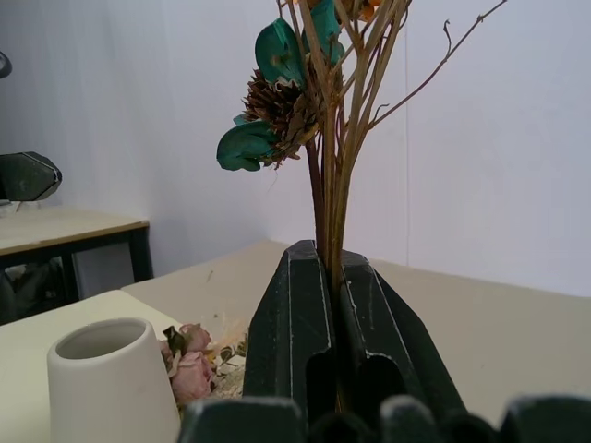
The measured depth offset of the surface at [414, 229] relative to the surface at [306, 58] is 57.6cm.
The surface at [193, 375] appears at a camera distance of 31.2cm.
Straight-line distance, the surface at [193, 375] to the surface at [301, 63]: 29.6cm.
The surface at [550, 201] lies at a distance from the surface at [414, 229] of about 21.4cm.
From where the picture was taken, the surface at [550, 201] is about 51.4cm away.
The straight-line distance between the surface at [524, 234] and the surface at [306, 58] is 57.7cm.
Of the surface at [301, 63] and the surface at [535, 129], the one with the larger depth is the surface at [535, 129].
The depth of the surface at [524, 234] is 54.2cm.
